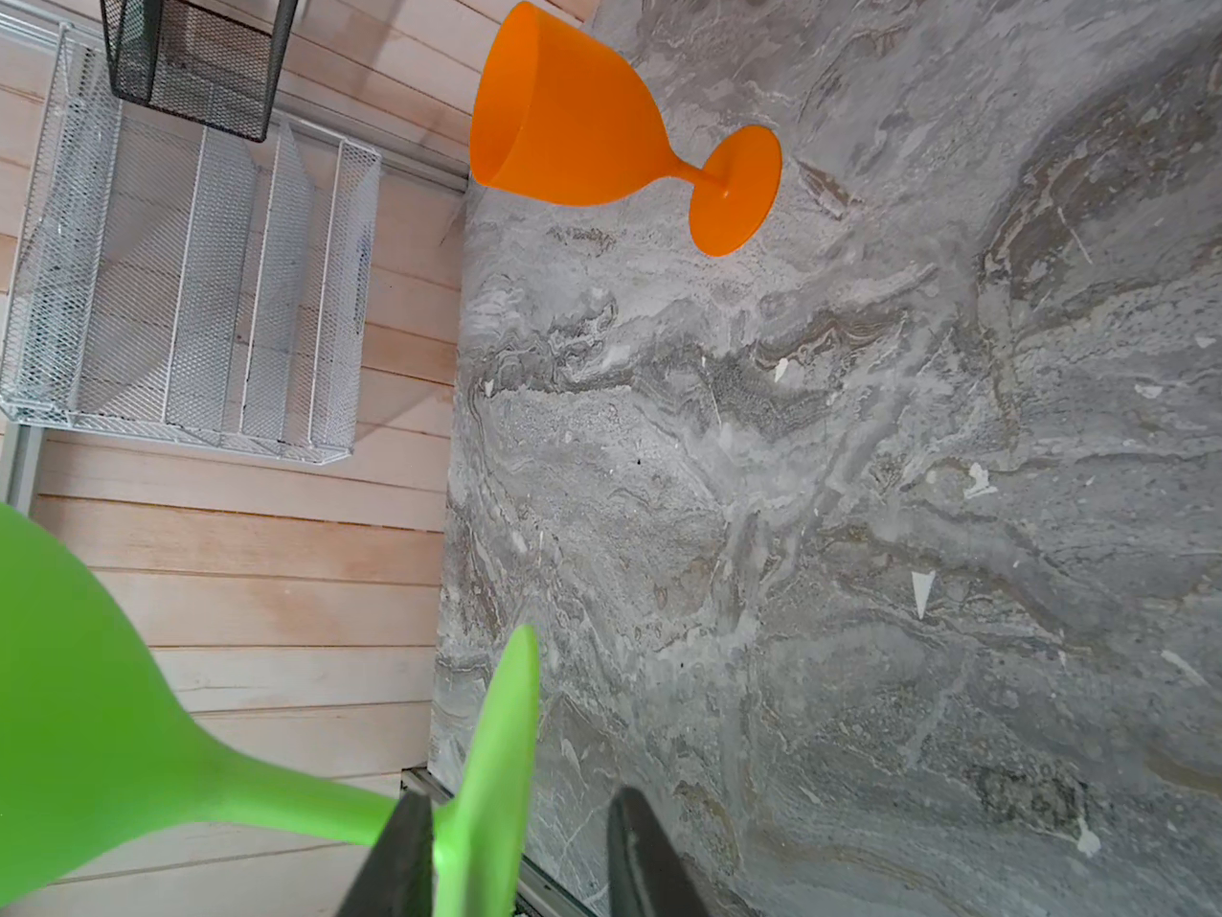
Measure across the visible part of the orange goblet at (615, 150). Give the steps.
Real size ≈ 18.5 cm
Opposite edges: (481, 81), (760, 225)
Apparent size = sqrt((760 - 481)^2 + (225 - 81)^2) = 314 px
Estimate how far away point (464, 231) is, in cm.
90.5
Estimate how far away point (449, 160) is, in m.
0.87
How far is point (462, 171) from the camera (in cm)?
88.2
